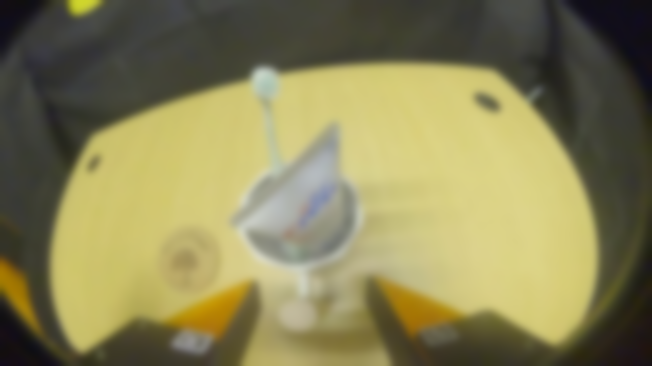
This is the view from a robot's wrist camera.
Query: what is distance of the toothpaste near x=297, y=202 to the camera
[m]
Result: around 0.07 meters
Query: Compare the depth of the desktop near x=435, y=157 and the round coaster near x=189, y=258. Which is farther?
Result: the desktop
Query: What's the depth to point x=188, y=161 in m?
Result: around 0.28 meters
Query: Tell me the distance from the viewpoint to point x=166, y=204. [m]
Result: around 0.24 meters
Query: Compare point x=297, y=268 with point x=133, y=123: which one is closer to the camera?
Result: point x=297, y=268
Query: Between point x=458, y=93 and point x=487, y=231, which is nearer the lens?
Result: point x=487, y=231
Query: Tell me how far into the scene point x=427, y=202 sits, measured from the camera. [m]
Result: around 0.22 meters
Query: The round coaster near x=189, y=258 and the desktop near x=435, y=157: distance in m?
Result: around 0.31 meters
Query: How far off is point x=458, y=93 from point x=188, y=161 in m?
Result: around 0.44 meters
